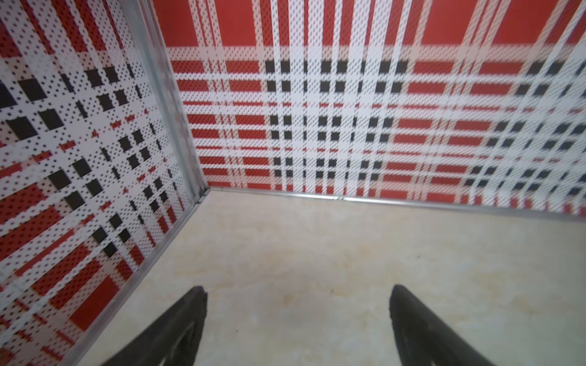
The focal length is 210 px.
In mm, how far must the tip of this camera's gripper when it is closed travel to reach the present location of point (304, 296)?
253

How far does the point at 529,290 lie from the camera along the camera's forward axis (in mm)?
322

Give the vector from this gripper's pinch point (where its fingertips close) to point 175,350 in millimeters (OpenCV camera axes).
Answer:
(-45, 8, -17)

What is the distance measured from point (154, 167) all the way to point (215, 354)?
355mm

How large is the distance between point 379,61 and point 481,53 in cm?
17.0

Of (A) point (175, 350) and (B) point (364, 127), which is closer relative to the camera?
(A) point (175, 350)

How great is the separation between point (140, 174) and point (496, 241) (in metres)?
0.707

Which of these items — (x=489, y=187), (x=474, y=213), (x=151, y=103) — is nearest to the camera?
(x=151, y=103)

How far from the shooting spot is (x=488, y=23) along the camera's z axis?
0.337 metres

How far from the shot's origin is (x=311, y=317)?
0.295 metres

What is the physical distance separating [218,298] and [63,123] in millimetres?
316

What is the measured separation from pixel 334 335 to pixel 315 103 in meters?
0.384

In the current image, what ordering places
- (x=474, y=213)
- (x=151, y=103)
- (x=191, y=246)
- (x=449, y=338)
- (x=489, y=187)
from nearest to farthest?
1. (x=449, y=338)
2. (x=191, y=246)
3. (x=151, y=103)
4. (x=474, y=213)
5. (x=489, y=187)

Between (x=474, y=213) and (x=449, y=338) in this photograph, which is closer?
(x=449, y=338)

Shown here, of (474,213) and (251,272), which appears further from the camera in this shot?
(474,213)

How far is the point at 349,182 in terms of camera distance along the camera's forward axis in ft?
1.774

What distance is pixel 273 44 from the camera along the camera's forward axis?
0.386 metres

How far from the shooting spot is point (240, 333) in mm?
280

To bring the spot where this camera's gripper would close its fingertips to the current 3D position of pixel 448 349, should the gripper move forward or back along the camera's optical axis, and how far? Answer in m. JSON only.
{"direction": "back", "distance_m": 0.033}

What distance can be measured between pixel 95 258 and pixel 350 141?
1.687 ft

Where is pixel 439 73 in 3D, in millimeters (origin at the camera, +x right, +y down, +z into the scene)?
(265, -188, 384)

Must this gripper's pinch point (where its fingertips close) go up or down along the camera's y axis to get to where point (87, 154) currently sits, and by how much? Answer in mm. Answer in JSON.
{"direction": "up", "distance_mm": 88}

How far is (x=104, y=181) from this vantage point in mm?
340

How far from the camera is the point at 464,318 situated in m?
0.292

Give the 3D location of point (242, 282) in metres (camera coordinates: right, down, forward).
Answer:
(-0.090, 0.155, 0.337)

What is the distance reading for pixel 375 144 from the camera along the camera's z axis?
47.7 centimetres

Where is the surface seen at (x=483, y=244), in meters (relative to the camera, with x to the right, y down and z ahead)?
(0.356, 0.113, 0.394)
